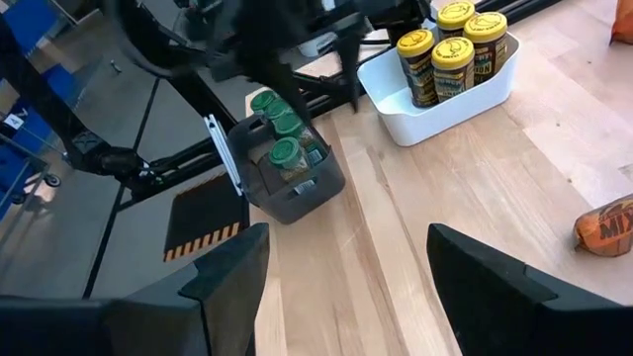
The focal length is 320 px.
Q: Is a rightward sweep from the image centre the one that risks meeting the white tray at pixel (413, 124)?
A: yes
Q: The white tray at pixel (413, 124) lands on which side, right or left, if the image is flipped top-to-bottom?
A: right
